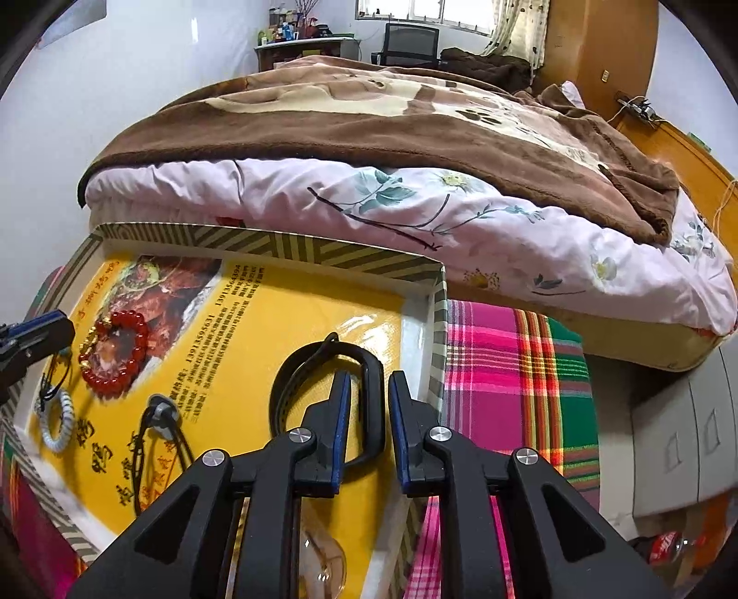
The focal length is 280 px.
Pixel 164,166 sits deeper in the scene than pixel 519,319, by 213 millimetres.
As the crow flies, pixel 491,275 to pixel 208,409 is 371 millimetres.
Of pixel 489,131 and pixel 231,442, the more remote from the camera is pixel 489,131.
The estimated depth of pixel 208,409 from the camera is 130 millimetres.
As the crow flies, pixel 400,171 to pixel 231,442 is 402 millimetres.
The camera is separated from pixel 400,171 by 389 millimetres.
